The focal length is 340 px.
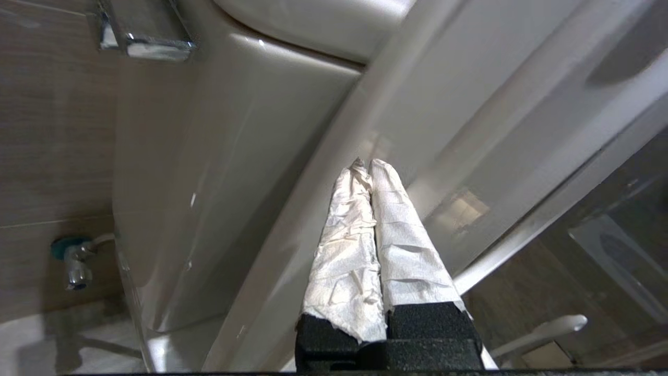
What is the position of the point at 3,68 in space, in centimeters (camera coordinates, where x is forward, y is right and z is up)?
(31.3, -30.8, 11.9)

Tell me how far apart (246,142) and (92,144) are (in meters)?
0.362

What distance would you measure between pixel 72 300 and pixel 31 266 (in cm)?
15.8

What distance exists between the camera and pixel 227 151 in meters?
0.160

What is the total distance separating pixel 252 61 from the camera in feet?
0.430

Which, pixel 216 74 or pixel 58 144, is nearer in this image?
pixel 216 74

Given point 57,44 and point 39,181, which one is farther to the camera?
point 39,181

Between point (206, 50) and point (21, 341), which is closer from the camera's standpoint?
point (206, 50)

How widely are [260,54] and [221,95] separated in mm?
27

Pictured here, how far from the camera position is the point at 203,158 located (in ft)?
0.551

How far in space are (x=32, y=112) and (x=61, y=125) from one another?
28 mm

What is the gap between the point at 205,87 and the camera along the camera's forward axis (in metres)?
0.148

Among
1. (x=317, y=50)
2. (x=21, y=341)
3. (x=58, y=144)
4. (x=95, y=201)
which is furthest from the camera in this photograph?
(x=21, y=341)

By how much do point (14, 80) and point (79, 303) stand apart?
0.500 metres

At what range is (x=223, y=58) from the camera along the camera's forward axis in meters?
0.134

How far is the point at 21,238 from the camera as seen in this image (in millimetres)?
464

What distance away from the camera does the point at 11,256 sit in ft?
1.577

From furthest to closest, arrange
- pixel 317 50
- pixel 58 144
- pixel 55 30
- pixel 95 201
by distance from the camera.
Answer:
pixel 95 201 → pixel 58 144 → pixel 55 30 → pixel 317 50

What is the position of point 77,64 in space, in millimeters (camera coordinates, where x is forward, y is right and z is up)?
(339, -261, 133)

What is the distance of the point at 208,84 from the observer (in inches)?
5.77

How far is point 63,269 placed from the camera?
55.6 cm

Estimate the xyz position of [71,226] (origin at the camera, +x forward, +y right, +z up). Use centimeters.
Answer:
(48.9, -38.4, -4.5)

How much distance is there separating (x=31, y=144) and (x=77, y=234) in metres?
0.180
